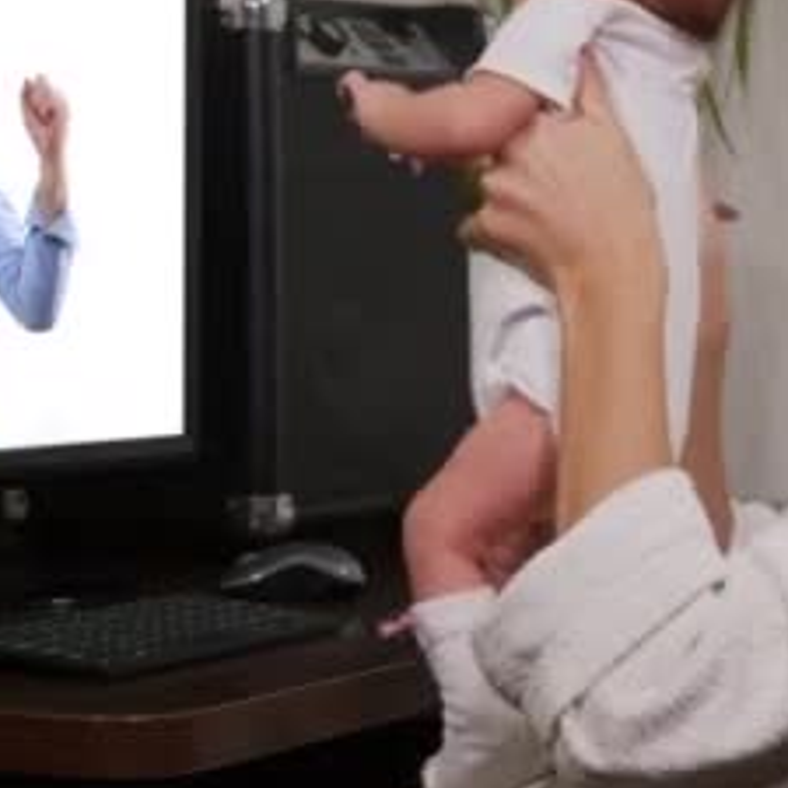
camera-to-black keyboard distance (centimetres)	245
